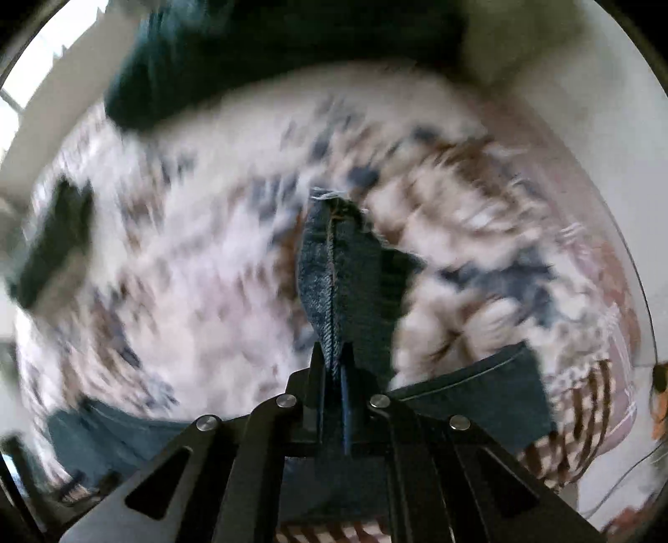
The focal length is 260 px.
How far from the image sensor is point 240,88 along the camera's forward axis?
1.058 ft

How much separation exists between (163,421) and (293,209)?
11.00 inches

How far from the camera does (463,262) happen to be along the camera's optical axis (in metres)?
0.204

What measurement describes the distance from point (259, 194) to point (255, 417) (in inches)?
9.47

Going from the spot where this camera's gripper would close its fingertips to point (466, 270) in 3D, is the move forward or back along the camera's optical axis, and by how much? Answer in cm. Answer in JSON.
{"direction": "forward", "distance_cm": 7.3}

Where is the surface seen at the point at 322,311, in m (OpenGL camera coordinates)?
(-0.004, -0.013, -0.122)

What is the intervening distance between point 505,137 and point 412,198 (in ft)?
0.605

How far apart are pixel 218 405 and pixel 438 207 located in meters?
0.286

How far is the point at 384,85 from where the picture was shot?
275 mm

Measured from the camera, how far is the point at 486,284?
196 millimetres

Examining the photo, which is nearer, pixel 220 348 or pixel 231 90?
pixel 220 348

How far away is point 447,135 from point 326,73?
0.218 metres

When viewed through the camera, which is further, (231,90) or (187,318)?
(231,90)

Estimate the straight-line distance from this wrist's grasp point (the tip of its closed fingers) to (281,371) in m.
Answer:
0.108

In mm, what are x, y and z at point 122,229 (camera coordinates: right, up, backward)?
(-320, 85, -294)

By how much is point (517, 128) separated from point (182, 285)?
478mm

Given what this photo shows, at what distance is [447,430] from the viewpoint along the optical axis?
0.205 feet

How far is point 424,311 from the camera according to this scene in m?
0.202

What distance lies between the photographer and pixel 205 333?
0.769ft

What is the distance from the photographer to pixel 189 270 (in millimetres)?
252

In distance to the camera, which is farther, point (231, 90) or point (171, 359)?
point (231, 90)

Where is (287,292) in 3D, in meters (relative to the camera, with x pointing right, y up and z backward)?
(-0.039, -0.007, -0.229)

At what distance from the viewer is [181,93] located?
0.353m

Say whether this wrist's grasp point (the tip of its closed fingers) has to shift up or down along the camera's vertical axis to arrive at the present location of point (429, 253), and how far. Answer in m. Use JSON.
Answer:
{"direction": "up", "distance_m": 0.064}

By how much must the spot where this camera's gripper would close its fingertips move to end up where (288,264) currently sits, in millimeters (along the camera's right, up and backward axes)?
(-40, 55, -105)
